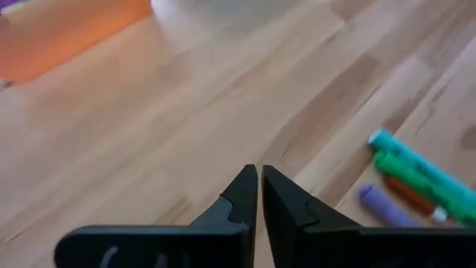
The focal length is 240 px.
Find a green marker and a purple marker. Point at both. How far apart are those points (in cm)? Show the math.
Green marker: pixel (389, 164), depth: about 23.2 cm
Purple marker: pixel (375, 200), depth: about 21.7 cm
Difference across the image: about 3.8 cm
Depth difference = 23.2 - 21.7 = 1.5 cm
Distance = sqrt(difference across the image^2 + depth difference^2) = sqrt(3.8^2 + 1.5^2) = 4.1 cm
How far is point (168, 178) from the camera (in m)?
0.21
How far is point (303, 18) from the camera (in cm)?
31.4
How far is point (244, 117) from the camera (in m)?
0.25
